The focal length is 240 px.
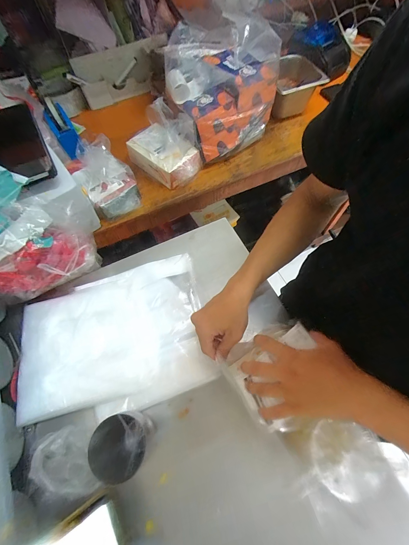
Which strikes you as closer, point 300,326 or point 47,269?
point 300,326

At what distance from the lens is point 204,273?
20.53 inches

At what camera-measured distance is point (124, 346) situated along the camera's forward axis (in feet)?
1.451

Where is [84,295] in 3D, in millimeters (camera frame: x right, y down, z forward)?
(-237, 45, 478)

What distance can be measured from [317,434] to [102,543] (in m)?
0.315

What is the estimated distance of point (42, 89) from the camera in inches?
32.88

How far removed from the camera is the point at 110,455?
298mm

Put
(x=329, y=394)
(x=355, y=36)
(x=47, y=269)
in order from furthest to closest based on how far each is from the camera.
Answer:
(x=355, y=36) > (x=47, y=269) > (x=329, y=394)

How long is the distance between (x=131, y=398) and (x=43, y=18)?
0.998 m

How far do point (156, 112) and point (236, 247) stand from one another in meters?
0.361

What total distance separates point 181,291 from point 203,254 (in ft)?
0.342

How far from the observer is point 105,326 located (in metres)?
0.455

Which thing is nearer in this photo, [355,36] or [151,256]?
[151,256]

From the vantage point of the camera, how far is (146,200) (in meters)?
0.637

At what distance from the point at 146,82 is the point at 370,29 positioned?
966 millimetres

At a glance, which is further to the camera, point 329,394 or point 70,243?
point 70,243

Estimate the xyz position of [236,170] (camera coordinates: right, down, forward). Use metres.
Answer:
(0.089, -0.282, 0.673)

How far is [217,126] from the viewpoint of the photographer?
60.9 cm

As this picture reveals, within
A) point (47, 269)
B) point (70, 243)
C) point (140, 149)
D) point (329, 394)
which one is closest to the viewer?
point (329, 394)

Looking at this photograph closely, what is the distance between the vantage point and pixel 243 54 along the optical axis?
585 mm

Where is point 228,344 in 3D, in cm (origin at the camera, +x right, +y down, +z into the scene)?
(3.7, 10.9, 36.6)

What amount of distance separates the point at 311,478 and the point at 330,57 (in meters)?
1.148

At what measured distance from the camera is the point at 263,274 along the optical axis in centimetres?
39.2
